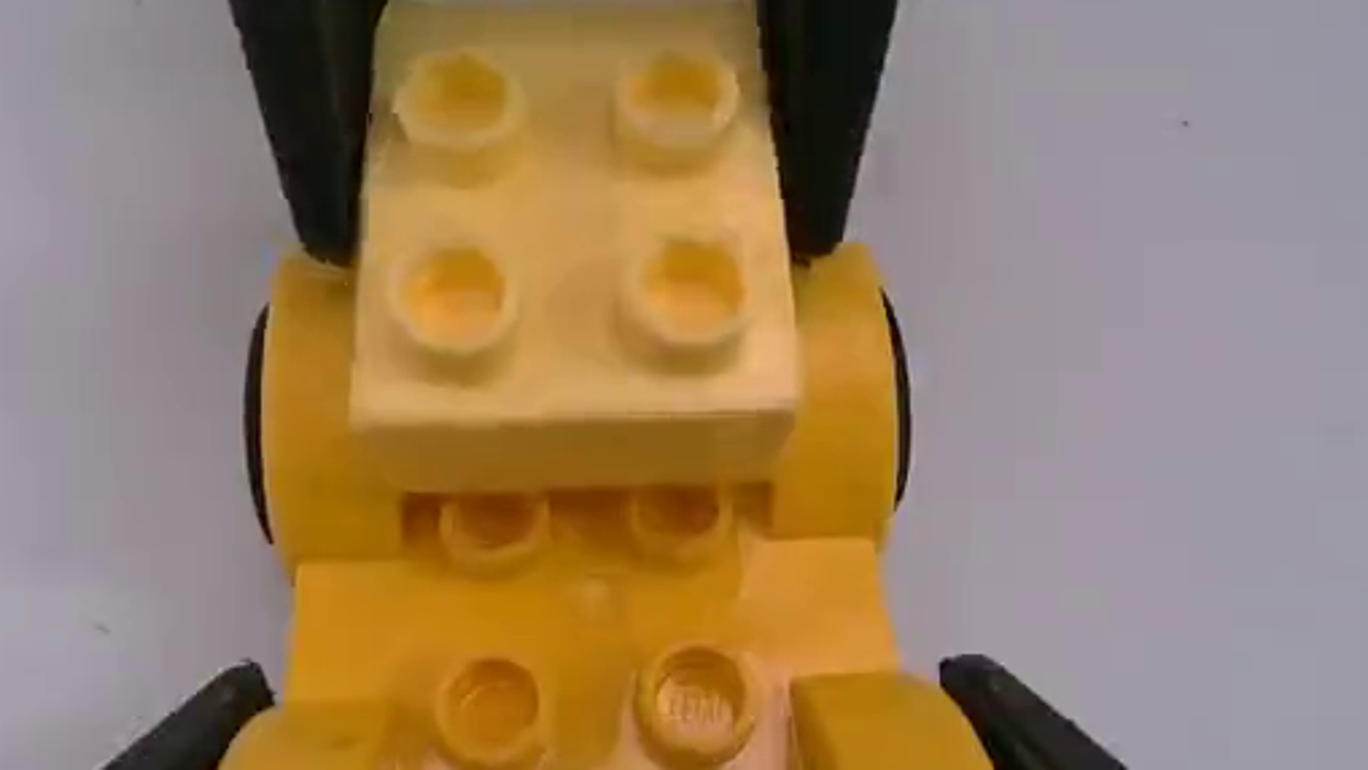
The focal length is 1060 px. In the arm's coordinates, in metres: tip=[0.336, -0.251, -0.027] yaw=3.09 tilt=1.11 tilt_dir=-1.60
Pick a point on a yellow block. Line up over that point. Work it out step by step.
Yellow block: at (574, 294)
Where the gripper would land: (612, 720)
Error right in the picture ≈ -0.001 m
Error up in the picture ≈ 0.019 m
Picture right, in the arm's axes = (cos(yaw), sin(yaw)) = (cos(3.09), sin(3.09)) = (-0.999, 0.052)
Picture up, in the arm's axes = (-sin(yaw), cos(yaw)) = (-0.052, -0.999)
Move = error right · picture right + error up · picture up = -0.001 · (-0.999, 0.052) + 0.019 · (-0.052, -0.999) = (0.000, -0.019) m
Goal = tip + move = (0.336, -0.251) + (0.000, -0.019) = (0.336, -0.270) m
Length of the move = √(0.000² + (-0.019)²) = 0.019 m
Lined up before the move (within 0.02 m)? 0.019 < 0.02, so yes
